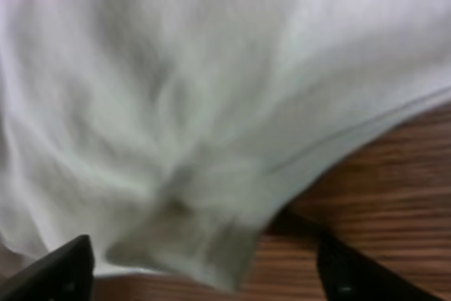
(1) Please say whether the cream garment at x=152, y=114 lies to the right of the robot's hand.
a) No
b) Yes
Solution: a
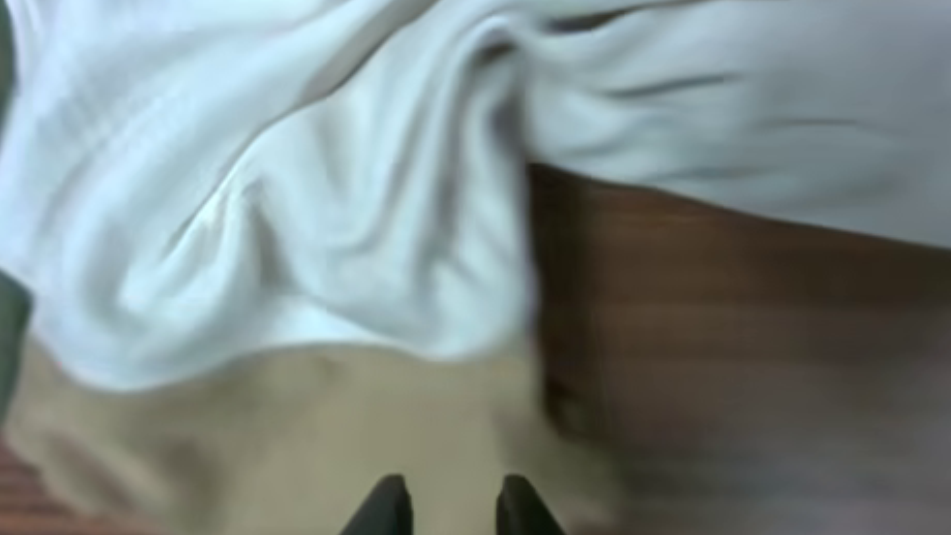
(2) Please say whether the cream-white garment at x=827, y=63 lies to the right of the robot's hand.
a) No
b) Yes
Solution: b
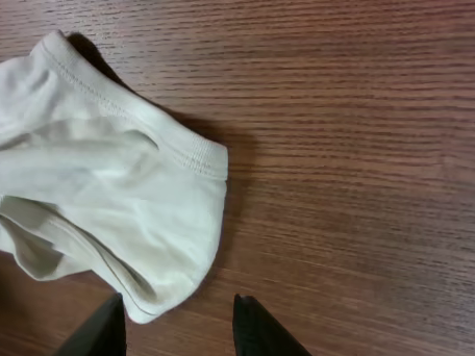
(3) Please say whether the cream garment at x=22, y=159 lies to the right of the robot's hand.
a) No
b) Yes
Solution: a
